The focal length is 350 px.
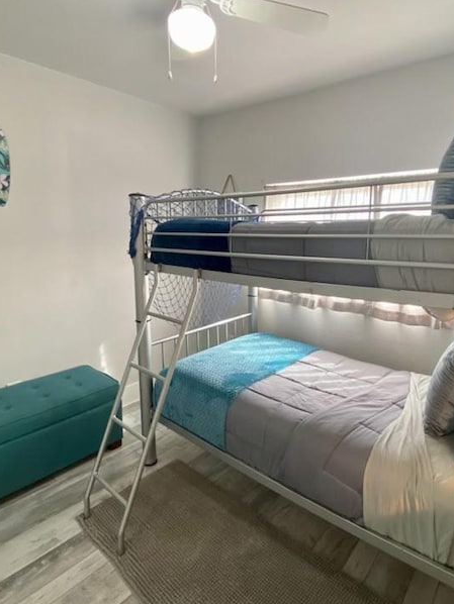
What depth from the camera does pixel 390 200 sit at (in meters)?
2.50

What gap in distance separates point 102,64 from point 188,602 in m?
3.17

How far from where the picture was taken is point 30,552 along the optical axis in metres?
1.88

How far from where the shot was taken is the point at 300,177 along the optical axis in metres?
2.90

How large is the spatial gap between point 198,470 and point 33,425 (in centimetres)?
106

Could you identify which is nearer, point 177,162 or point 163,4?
point 163,4

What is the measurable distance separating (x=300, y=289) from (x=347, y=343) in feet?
5.63

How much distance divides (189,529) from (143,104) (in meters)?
3.29

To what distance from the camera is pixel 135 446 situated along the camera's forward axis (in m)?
2.72

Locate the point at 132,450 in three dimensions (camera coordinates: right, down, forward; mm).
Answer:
(-666, 1068, 2665)

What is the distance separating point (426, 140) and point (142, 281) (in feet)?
6.92

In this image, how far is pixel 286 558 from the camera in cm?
178

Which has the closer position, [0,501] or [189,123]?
[0,501]

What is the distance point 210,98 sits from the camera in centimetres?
301

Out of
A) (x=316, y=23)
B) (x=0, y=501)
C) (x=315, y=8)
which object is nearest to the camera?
(x=316, y=23)

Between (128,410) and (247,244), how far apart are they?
2.27 meters

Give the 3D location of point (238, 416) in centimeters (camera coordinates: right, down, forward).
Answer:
(7, 64, 202)

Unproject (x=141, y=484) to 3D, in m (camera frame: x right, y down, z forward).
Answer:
(-0.53, 1.14, 2.33)

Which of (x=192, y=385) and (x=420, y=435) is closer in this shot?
(x=420, y=435)

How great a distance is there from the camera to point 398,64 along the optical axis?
2.22 metres

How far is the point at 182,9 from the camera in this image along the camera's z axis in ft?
4.15

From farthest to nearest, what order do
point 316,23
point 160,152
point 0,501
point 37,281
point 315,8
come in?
1. point 160,152
2. point 37,281
3. point 0,501
4. point 315,8
5. point 316,23

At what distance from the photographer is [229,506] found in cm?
211
